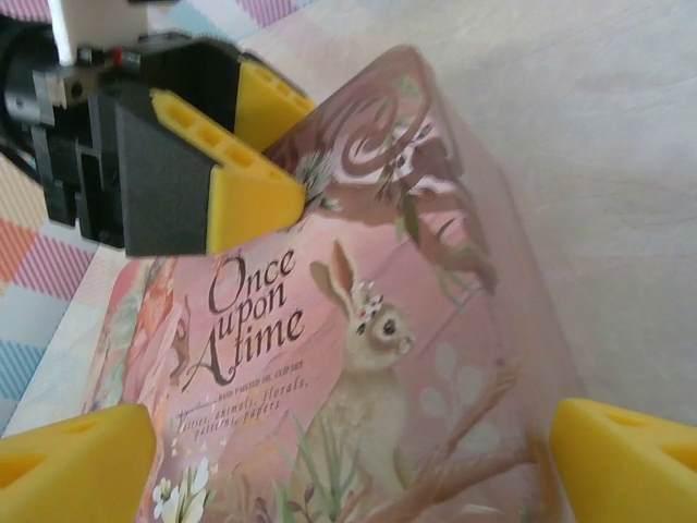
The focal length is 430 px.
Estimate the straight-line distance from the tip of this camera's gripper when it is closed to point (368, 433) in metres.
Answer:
0.02

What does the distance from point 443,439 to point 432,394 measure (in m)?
0.01

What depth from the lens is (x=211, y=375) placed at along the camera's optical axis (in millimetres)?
170

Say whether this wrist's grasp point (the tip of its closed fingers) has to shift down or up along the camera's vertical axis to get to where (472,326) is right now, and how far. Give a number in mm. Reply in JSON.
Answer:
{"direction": "up", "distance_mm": 20}

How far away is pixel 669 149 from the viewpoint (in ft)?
0.55

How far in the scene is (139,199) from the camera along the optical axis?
150 millimetres

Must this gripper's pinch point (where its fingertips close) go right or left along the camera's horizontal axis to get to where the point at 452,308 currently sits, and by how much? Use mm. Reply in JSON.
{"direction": "right", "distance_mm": 26}

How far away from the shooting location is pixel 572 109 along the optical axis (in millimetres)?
205

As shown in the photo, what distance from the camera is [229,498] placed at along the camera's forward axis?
13.4cm

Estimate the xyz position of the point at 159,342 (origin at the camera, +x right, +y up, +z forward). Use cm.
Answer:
(-9.0, -3.9, 20.8)

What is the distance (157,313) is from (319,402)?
134 mm

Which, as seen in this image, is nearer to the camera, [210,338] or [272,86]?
[210,338]

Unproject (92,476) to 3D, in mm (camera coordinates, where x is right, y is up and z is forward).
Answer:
(-44, -37, 74)

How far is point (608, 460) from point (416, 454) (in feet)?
0.13

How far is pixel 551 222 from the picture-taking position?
0.622 feet

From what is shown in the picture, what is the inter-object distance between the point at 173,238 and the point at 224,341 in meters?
0.05

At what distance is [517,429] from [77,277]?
806 millimetres

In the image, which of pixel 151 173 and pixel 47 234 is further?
pixel 47 234

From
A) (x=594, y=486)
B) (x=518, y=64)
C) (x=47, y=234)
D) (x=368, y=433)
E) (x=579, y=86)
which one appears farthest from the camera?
(x=47, y=234)

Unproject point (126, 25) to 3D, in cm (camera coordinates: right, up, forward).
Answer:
(-9.3, 10.2, 18.2)

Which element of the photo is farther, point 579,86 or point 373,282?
point 579,86

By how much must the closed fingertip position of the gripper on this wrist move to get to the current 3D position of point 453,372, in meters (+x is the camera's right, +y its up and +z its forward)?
(0.024, 0.010, 0.007)

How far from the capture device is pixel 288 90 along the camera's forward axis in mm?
220

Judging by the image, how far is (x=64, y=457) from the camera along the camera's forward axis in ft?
0.23

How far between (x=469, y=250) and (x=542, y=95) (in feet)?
0.50

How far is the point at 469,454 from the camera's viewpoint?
0.297 feet

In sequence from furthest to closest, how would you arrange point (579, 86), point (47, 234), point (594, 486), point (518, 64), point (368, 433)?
point (47, 234)
point (518, 64)
point (579, 86)
point (368, 433)
point (594, 486)
